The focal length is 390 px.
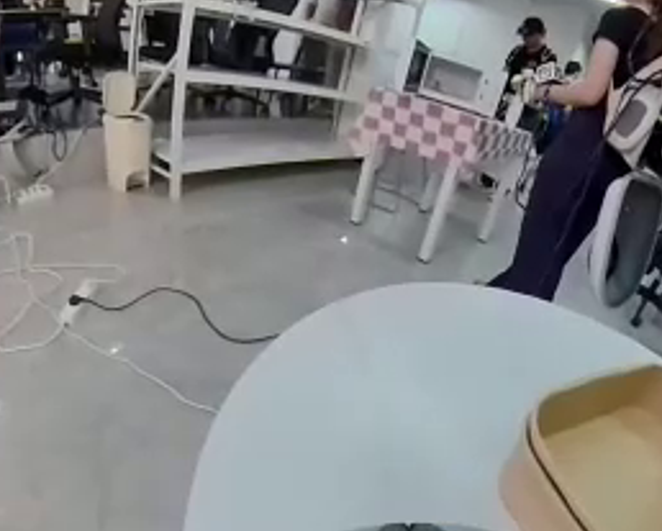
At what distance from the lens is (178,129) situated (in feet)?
6.458

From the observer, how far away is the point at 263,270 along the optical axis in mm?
1604

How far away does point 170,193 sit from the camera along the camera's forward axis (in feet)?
6.961

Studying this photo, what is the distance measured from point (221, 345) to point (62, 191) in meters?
1.582

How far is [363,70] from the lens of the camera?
3.352m

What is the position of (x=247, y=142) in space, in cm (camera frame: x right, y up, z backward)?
(-55.9, 82.2, -262.1)

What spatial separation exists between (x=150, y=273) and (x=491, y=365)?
142.8cm

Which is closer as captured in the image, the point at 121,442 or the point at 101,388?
the point at 121,442

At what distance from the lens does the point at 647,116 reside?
2.882 feet

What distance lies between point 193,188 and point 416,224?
1.349 metres

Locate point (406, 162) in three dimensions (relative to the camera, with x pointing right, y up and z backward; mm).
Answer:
(681, 975, -3590)

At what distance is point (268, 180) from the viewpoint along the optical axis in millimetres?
2627

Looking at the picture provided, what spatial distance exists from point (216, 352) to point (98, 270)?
2.163ft

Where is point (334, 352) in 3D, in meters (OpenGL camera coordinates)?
(0.002, -0.061, -0.269)

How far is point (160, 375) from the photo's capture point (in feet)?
3.345

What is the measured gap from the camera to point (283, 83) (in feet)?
7.749

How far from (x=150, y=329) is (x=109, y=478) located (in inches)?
20.21

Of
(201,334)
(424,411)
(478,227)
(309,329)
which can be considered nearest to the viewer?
(424,411)

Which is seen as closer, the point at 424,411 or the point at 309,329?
the point at 424,411

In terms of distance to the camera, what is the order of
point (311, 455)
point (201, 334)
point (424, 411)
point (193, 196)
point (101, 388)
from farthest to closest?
point (193, 196), point (201, 334), point (101, 388), point (424, 411), point (311, 455)

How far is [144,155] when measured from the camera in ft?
6.916

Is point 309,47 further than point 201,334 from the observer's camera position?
Yes

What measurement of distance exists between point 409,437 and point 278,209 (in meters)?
2.058
